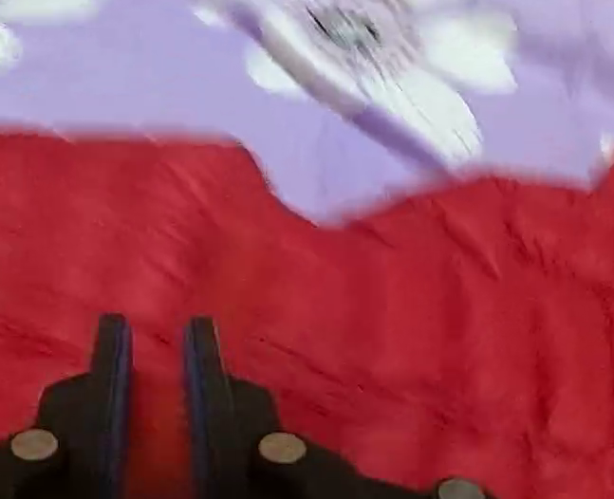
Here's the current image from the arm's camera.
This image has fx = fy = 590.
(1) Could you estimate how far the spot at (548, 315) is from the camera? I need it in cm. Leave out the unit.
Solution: 20.9
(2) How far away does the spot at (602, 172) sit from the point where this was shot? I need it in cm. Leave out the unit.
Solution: 28.6
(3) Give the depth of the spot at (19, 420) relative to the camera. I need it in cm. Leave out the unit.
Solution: 13.8
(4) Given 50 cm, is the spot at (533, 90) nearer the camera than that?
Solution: yes
